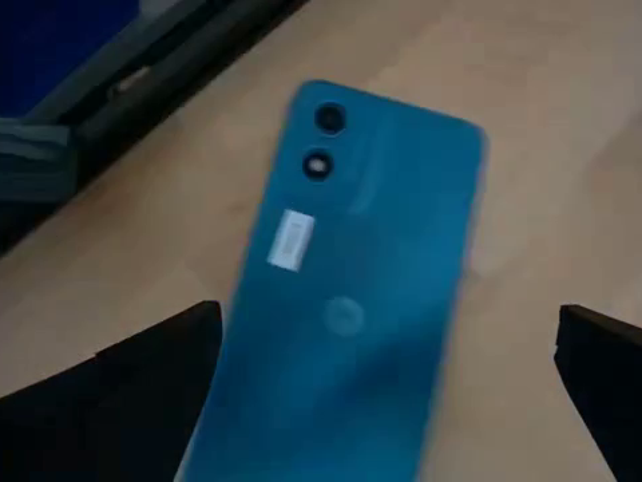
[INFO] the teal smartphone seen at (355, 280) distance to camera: 15.1 centimeters
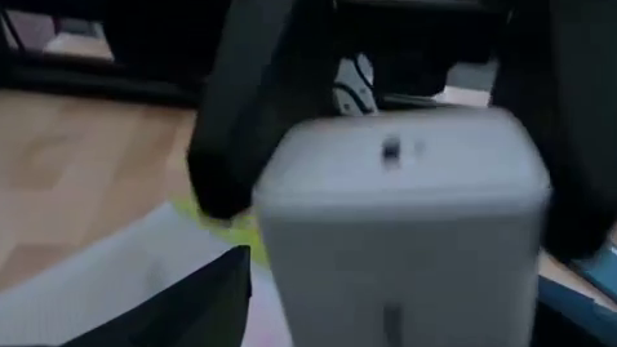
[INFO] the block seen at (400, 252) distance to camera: 6.1 centimeters
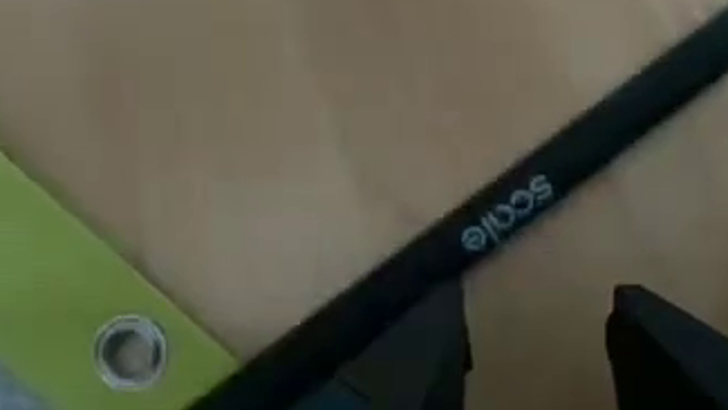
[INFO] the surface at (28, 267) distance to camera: 14.3 centimeters
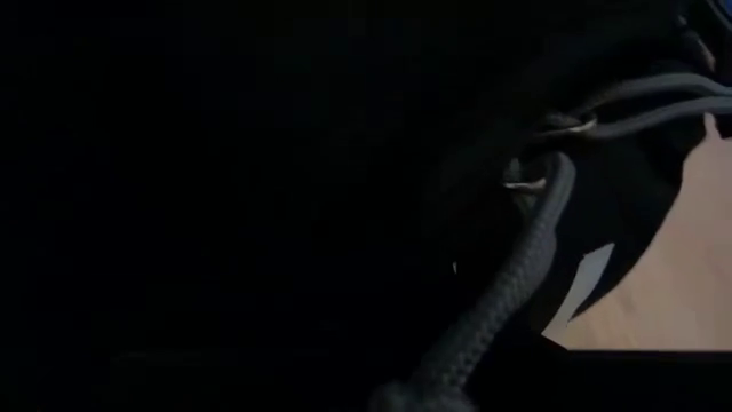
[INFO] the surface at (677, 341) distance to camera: 22.5 centimeters
